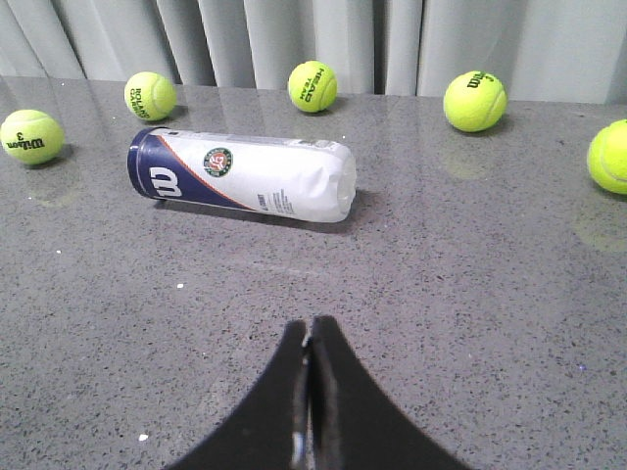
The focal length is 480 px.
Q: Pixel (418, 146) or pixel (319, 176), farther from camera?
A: pixel (418, 146)
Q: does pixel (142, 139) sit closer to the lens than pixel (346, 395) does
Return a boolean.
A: false
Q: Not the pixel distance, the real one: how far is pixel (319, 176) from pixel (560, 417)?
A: 24.5 centimetres
